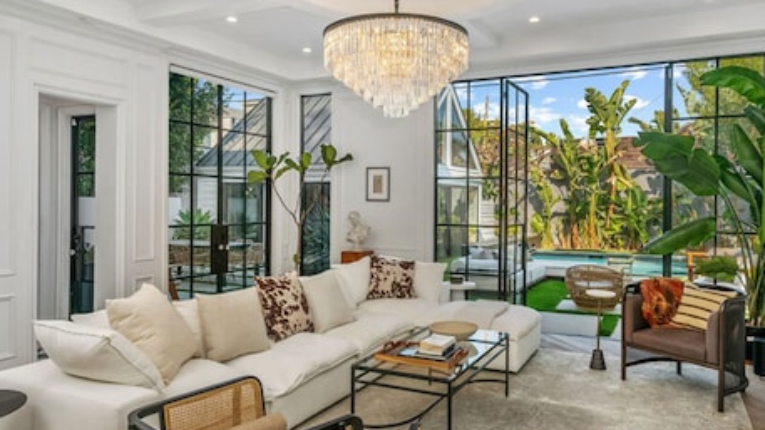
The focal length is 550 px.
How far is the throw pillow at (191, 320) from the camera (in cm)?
341.8
